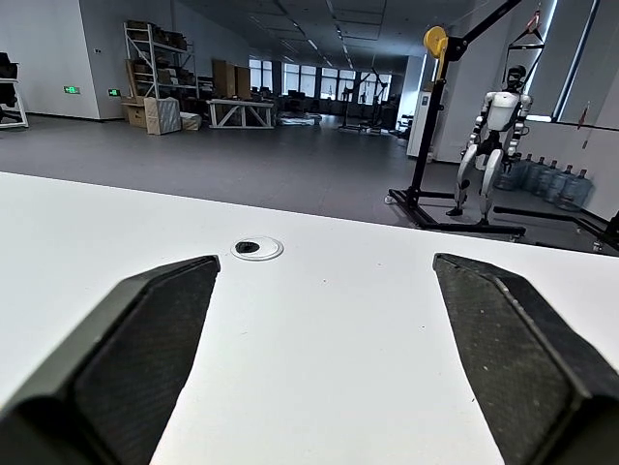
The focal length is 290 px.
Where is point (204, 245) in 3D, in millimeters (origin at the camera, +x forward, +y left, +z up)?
(328, 131, 1)

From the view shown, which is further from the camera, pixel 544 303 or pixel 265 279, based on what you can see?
pixel 265 279

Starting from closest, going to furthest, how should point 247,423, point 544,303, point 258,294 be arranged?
point 544,303 → point 247,423 → point 258,294

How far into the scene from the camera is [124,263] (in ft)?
0.944

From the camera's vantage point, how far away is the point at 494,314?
6.6cm

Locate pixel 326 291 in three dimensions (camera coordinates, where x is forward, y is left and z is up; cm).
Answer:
(27.4, -0.5, -4.2)

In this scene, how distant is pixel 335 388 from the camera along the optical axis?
185 millimetres

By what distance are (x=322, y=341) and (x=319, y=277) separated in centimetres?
8.5

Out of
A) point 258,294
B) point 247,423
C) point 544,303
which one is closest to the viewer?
point 544,303

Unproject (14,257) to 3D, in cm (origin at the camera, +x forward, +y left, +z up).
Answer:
(28.1, 29.6, -1.0)

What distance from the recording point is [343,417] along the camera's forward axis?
0.170 meters

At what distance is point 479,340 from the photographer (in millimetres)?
72

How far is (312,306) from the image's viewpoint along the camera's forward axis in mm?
252

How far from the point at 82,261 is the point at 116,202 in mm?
162

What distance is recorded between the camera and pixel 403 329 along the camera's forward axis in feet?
0.777

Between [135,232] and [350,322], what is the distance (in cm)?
27.5

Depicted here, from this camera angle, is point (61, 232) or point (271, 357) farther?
point (61, 232)

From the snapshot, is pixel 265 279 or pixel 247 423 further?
pixel 265 279

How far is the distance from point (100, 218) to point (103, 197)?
8.4cm

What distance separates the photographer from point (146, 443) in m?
0.061

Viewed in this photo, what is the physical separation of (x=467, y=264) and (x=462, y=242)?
342 millimetres

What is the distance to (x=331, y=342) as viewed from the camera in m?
0.218

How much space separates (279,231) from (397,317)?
0.630ft
